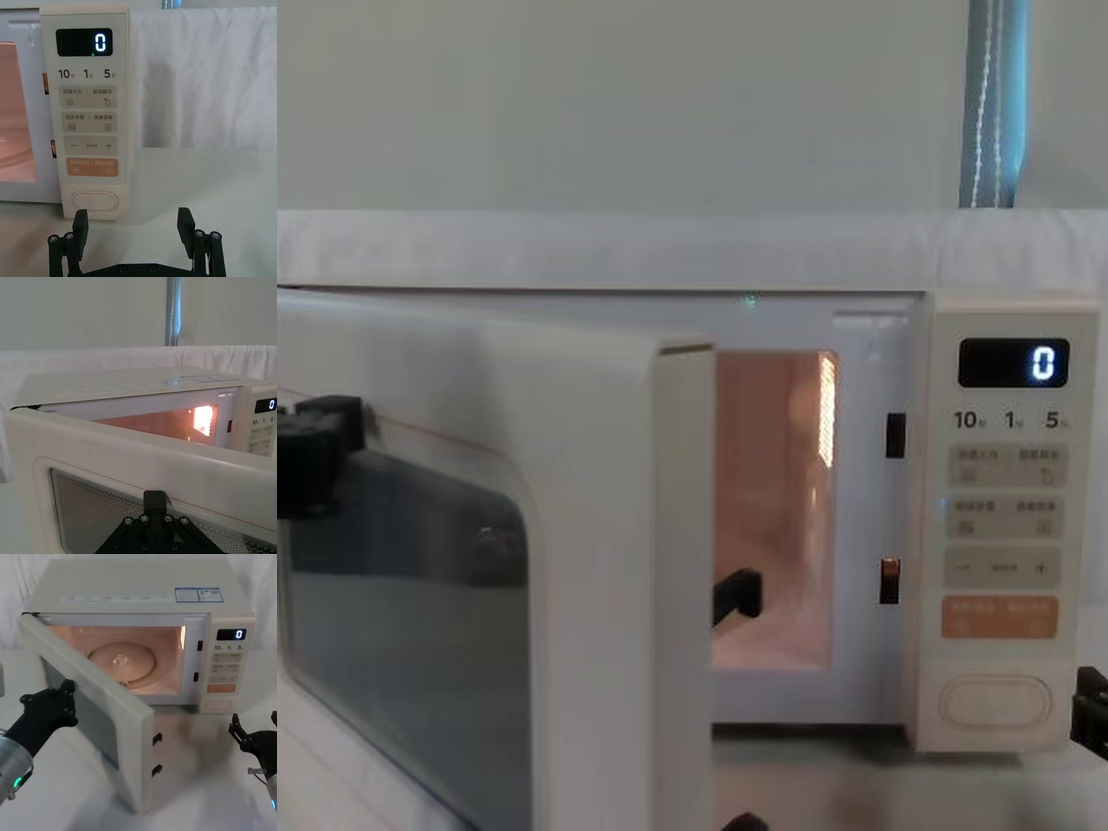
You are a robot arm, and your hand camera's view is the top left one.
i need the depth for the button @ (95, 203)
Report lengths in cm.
Seen from the camera, the button @ (95, 203) lies at a depth of 27.4 cm.
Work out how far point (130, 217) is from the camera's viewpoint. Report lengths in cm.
Point (130, 217) is at a depth of 30.8 cm.
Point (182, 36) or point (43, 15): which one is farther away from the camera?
Comparing how far point (182, 36) and point (43, 15) are from the camera, the farther is point (182, 36).
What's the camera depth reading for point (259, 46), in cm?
The camera is separated from point (259, 46) by 54.2 cm.
